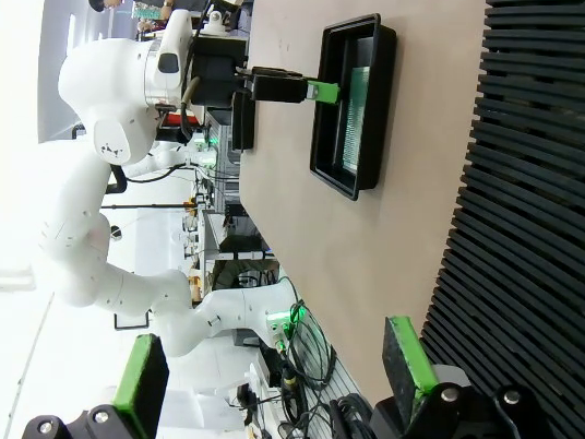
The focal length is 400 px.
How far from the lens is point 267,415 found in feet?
3.82

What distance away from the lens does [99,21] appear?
5.30 m

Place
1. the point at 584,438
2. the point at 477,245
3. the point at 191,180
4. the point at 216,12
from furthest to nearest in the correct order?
the point at 191,180, the point at 216,12, the point at 477,245, the point at 584,438

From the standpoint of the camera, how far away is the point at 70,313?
364.7 centimetres

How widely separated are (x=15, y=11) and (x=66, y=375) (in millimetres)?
3596

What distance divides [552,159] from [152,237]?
2.74 m

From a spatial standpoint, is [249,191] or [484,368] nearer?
[484,368]

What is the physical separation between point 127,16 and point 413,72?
7964 millimetres

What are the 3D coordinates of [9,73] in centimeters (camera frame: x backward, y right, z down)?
(-313.1, -290.3, -152.0)

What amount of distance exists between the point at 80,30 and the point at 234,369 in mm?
4739

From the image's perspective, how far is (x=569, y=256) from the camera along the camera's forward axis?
17.7 cm

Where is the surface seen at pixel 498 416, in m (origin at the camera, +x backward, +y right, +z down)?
(-0.087, 0.056, 0.053)

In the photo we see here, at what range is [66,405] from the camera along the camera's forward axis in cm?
259.8

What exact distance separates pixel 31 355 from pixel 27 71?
2808 millimetres

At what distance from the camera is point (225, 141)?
2.48 m

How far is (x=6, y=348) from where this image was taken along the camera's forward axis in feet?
9.63

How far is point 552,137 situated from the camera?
0.19 metres

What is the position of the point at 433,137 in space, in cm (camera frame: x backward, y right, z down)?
(-31.9, 12.1, -7.1)

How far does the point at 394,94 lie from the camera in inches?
14.73

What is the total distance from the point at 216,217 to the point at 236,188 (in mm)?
521

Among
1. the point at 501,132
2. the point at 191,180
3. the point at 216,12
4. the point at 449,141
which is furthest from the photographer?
the point at 191,180

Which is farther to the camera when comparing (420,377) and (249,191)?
(249,191)

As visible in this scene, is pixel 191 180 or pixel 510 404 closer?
pixel 510 404
